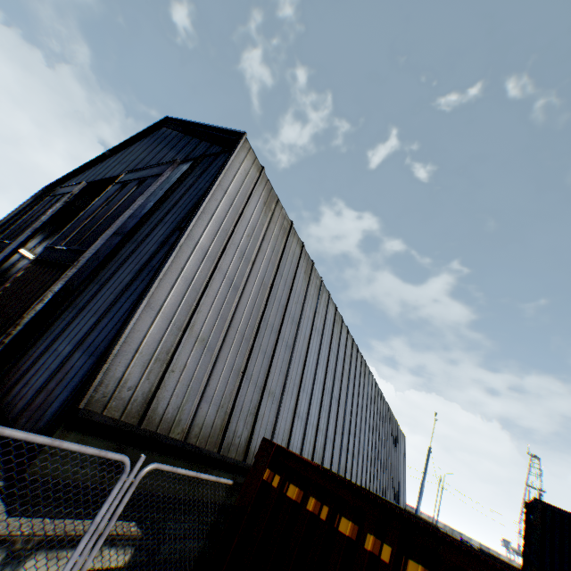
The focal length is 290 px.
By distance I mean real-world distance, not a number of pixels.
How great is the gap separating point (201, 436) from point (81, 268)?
7194 mm

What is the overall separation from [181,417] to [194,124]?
14.3 meters

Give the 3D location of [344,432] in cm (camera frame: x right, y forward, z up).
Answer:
(380, 1828, -940)

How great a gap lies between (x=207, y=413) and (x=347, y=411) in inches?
540

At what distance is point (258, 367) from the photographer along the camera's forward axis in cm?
1023

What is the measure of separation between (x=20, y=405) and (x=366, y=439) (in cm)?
2274

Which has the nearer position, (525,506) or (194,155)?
(194,155)

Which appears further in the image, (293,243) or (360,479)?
(360,479)

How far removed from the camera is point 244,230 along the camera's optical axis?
10023mm

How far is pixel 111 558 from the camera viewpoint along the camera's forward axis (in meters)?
5.11

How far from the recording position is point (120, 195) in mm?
13047

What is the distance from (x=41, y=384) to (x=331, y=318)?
13.8 metres

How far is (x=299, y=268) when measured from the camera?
1388cm

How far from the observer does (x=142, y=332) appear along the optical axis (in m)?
6.34

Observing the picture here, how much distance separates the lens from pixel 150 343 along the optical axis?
650 cm

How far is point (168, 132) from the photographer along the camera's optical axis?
1805 cm

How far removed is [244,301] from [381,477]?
87.4 ft

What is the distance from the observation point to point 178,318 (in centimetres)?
726

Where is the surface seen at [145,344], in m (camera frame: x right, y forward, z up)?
(-3.13, 6.40, -1.33)

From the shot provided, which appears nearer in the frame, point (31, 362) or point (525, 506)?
point (31, 362)

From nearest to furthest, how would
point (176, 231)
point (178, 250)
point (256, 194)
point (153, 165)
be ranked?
1. point (178, 250)
2. point (176, 231)
3. point (256, 194)
4. point (153, 165)

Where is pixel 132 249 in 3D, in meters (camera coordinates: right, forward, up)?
(-4.95, 9.24, 1.17)

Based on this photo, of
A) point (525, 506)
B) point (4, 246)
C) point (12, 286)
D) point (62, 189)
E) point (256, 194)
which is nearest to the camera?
point (256, 194)
